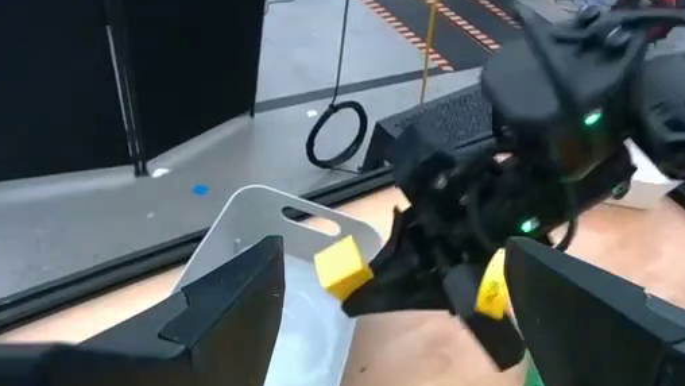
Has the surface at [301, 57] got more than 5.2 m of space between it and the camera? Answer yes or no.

No

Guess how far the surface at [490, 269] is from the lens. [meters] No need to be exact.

Estimated at 0.23 m.

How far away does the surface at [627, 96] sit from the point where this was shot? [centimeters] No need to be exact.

I'd estimate 21 cm.

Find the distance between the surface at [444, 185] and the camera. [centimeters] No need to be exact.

I'd say 25 cm.

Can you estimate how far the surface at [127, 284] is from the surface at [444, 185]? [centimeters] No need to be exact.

I get 30 cm.

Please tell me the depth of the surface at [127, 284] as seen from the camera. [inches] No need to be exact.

Looks like 16 in.

